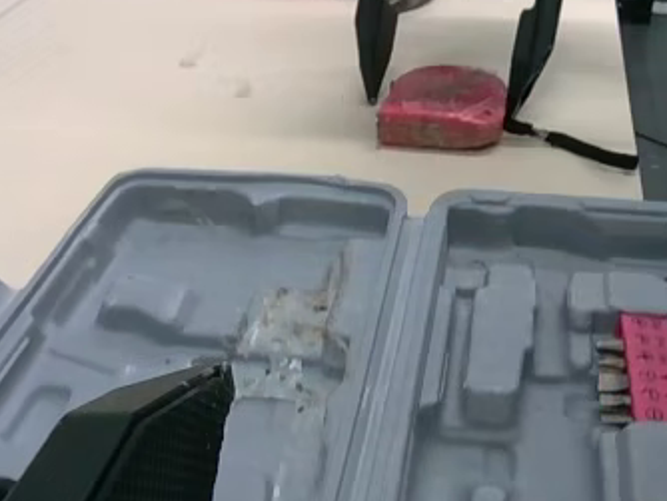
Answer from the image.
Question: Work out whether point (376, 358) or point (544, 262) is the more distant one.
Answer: Point (544, 262), it's more distant.

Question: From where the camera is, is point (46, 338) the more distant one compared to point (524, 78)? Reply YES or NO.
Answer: NO

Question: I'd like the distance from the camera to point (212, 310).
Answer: Its depth is about 0.27 m.

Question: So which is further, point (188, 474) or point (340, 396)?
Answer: I think point (340, 396).

